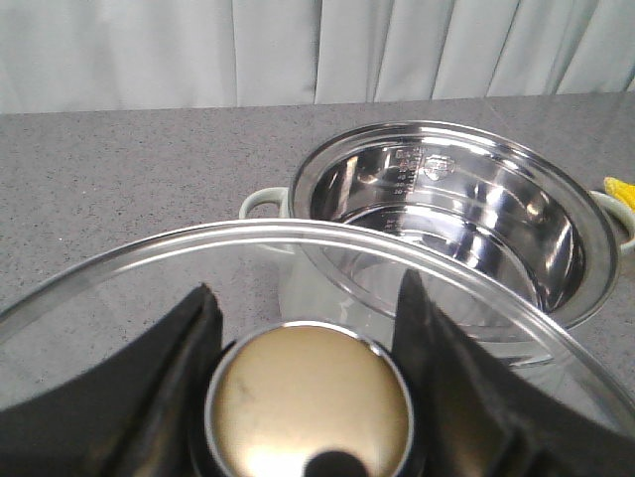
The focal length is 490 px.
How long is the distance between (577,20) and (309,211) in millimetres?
624

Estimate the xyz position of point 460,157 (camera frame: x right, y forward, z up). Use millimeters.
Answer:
(130, 445, 54)

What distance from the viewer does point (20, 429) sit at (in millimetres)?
64

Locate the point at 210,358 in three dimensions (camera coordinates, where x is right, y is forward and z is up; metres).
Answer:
(-0.023, 0.106, -0.031)

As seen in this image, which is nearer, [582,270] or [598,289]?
[598,289]

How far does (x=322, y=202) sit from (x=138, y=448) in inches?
13.07

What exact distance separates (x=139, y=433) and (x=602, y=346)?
46.6cm

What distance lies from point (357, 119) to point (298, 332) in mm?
630

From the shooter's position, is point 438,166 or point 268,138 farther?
point 268,138

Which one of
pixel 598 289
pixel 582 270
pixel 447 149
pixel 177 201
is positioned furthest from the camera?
pixel 177 201

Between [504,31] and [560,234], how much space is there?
1.499 ft

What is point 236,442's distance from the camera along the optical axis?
86 millimetres

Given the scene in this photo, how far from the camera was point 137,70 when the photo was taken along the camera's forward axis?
25.82 inches

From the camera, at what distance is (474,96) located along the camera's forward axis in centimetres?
79.0

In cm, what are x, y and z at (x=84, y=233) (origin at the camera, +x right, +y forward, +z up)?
(-23.9, 50.2, -1.7)

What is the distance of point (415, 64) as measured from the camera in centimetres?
73.3

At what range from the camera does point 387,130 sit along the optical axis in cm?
43.7

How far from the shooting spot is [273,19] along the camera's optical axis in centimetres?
63.7

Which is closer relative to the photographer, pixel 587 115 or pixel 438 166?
pixel 438 166

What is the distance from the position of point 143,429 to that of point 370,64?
0.696 m

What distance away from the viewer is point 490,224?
0.437 metres

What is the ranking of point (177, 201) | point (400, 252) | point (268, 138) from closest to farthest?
point (400, 252) < point (177, 201) < point (268, 138)

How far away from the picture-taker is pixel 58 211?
20.63 inches
